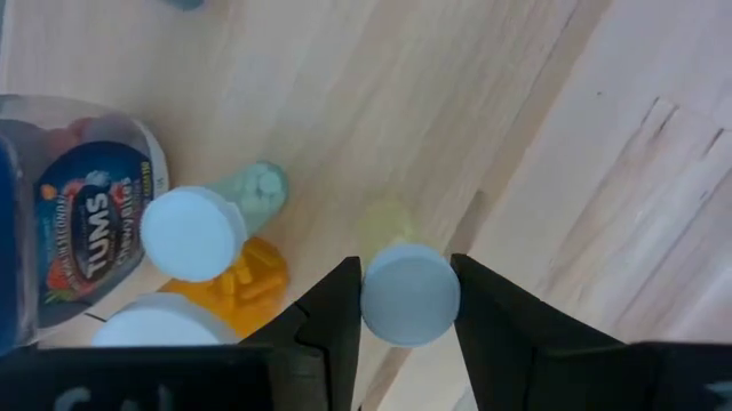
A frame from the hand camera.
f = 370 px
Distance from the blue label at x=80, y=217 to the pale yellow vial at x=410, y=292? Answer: Roughly 0.099 m.
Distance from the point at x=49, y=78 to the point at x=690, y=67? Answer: Roughly 0.282 m.
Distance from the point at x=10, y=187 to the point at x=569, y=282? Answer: Roughly 0.239 m.
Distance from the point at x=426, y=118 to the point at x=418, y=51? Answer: Roughly 0.025 m.
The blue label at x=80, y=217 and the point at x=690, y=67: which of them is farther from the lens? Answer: The point at x=690, y=67.
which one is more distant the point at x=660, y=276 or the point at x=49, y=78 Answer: The point at x=660, y=276.
